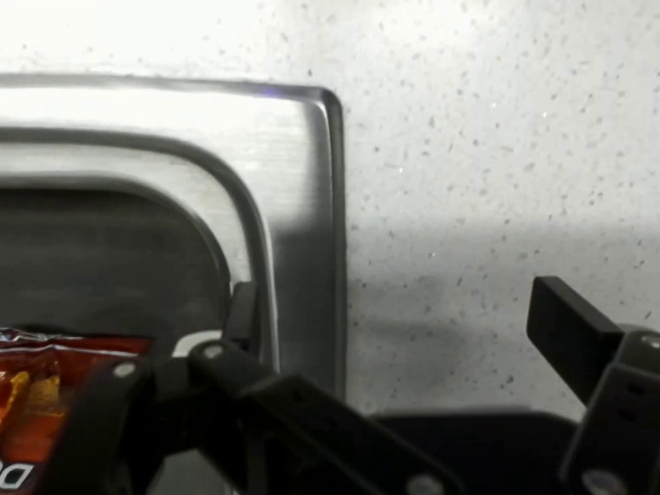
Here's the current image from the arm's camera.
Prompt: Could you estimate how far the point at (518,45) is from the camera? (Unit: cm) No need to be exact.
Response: It's roughly 20 cm from the lens.

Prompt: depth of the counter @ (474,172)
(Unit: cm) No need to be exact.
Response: 21 cm from the camera.

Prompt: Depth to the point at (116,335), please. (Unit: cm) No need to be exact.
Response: The depth is 35 cm.

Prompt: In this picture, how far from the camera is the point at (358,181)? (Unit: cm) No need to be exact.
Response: The depth is 21 cm.

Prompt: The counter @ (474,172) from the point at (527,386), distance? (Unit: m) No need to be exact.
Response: Just about 0.10 m.

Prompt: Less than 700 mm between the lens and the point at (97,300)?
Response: Yes.

